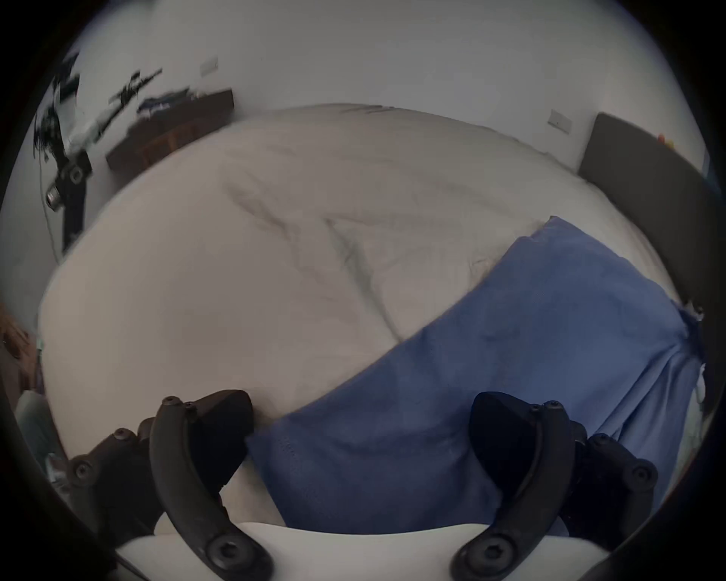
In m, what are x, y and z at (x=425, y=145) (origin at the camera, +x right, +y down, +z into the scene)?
(0.093, -0.220, 0.267)

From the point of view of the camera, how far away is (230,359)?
0.283 feet

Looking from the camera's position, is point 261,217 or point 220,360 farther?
point 261,217

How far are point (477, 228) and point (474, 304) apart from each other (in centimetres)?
7.1

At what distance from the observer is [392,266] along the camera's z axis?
118mm

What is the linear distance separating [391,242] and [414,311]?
1.95 inches

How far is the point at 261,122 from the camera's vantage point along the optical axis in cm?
46.9

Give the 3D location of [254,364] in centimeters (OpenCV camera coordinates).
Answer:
(-4.9, 3.3, 8.6)

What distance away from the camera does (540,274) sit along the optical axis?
0.118 metres

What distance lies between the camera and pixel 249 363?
86 millimetres

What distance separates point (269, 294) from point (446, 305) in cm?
9.2

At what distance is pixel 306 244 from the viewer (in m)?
0.128

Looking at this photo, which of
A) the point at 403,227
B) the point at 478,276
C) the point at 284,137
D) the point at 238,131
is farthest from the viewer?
the point at 238,131

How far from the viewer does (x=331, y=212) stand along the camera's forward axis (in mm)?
149

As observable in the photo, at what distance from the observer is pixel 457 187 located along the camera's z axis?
0.181 meters

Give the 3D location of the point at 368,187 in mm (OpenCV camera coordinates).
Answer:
(5, -90, 173)

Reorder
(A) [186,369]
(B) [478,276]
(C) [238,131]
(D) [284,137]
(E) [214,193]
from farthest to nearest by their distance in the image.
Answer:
(C) [238,131], (D) [284,137], (E) [214,193], (B) [478,276], (A) [186,369]

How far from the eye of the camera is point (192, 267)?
12.0 centimetres

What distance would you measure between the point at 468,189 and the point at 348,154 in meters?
0.145

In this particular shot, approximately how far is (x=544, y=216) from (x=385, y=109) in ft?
2.031

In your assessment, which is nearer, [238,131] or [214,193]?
[214,193]

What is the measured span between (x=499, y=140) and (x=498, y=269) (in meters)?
0.524

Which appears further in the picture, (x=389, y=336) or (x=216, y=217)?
(x=216, y=217)
